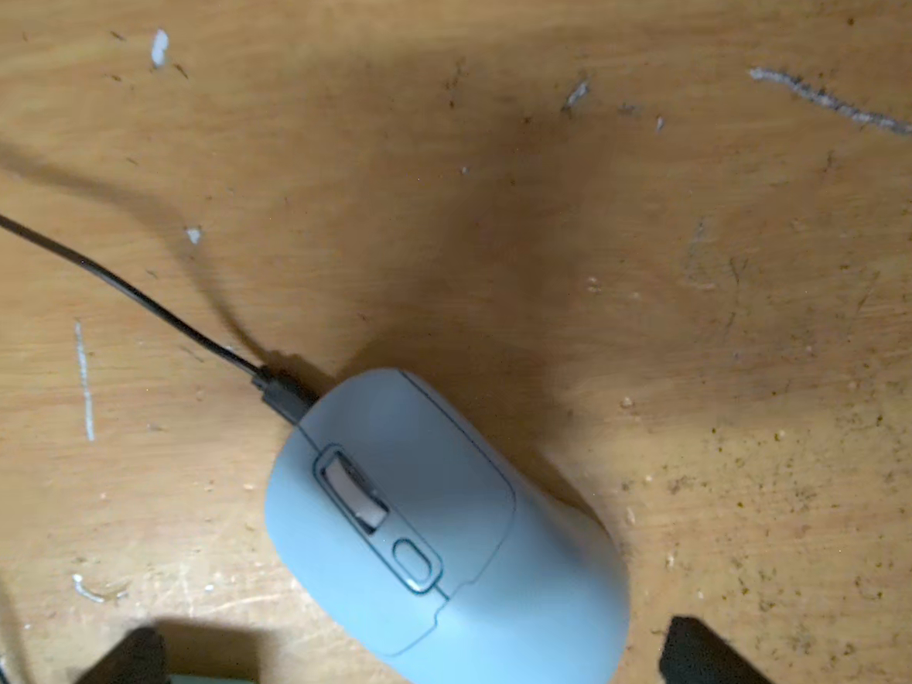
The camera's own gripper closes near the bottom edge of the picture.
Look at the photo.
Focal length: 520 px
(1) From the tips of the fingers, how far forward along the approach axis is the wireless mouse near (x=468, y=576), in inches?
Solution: 0.9 inches
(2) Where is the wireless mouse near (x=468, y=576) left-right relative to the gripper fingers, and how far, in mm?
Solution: 14 millimeters right
